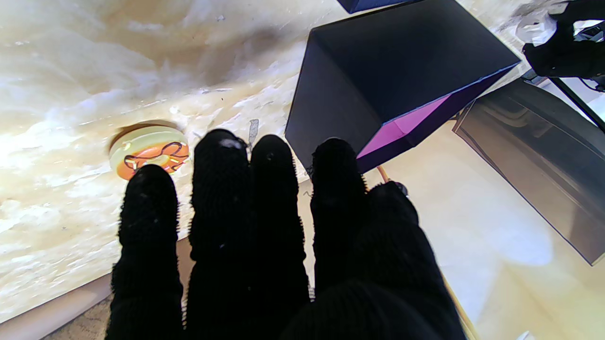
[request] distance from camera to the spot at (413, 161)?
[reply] Roughly 0.609 meters from the viewpoint.
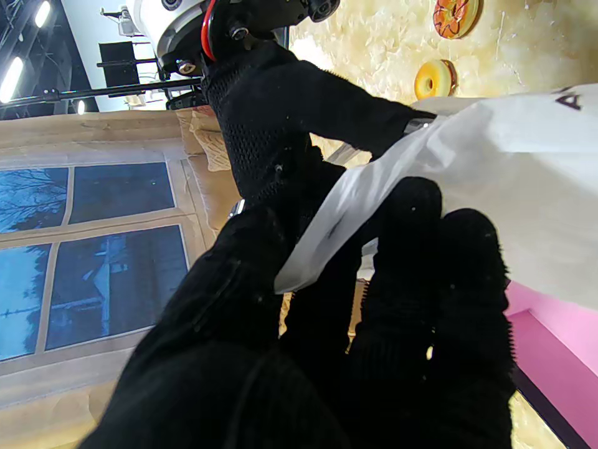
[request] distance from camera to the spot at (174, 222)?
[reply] Roughly 0.699 meters from the viewpoint.
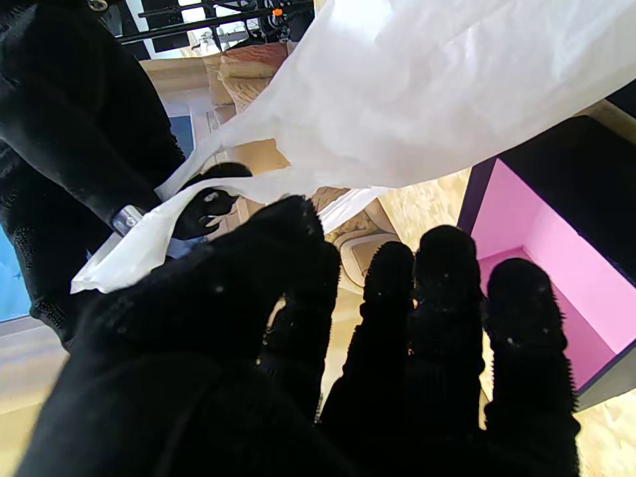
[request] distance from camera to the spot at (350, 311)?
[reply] Roughly 0.548 meters from the viewpoint.
